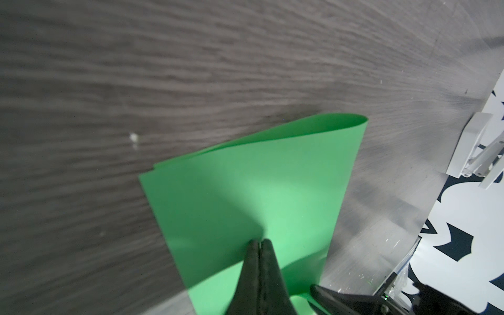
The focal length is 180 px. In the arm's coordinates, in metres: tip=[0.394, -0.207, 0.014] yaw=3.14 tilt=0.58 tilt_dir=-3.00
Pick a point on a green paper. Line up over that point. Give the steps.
Green paper: pixel (261, 186)
Spot straight below the gripper: (252, 247)
Gap right in the image ~ 0.003 m
Gap up in the image ~ 0.038 m
Image right, in the arm's axes = (cos(yaw), sin(yaw)) = (cos(3.14), sin(3.14)) = (-1.000, 0.002)
Image up, in the arm's axes = (-sin(yaw), cos(yaw)) = (-0.002, -1.000)
Move = gap right * image right + gap up * image up = 0.003 * (-1.000, 0.002) + 0.038 * (-0.002, -1.000) = (-0.003, -0.038) m
New position = tip + move = (0.394, -0.207) + (-0.003, -0.038) = (0.391, -0.245) m
Distance to move = sqrt((-0.003)**2 + (-0.038)**2) = 0.038 m
Lined up before moving (within 0.02 m)? 0.038 >= 0.02, so no
